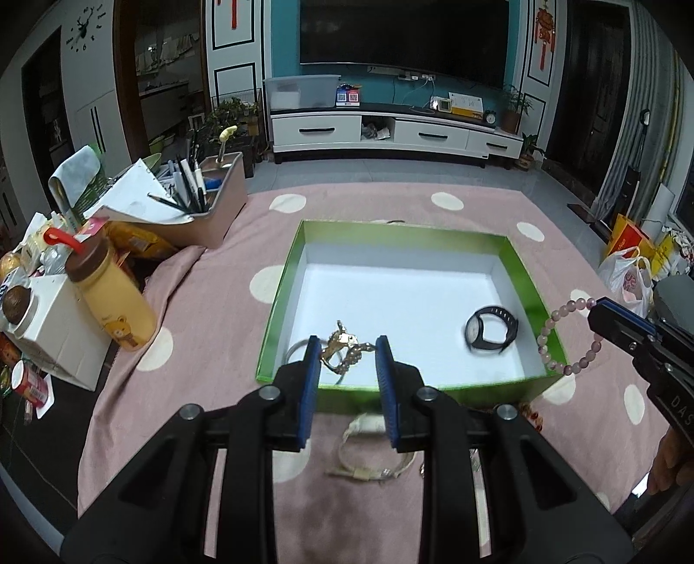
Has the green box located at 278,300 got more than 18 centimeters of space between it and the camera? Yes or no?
yes
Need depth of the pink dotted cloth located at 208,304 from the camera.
approximately 31.0 centimeters
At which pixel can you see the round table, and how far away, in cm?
no round table visible
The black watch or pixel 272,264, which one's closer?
the black watch
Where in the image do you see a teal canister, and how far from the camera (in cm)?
teal canister not visible
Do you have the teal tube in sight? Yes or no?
no
